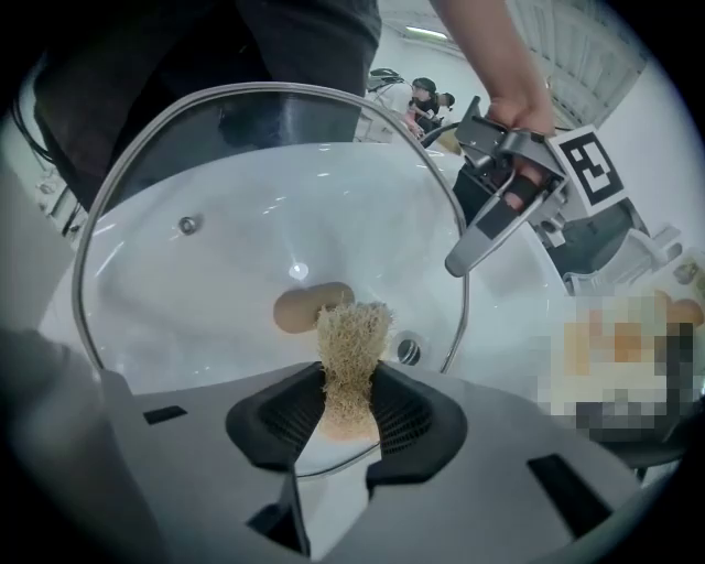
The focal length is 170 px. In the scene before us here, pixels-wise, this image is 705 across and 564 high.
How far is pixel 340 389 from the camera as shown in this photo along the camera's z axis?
0.102m

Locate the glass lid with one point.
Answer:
[199,292]

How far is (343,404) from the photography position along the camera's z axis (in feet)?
0.337
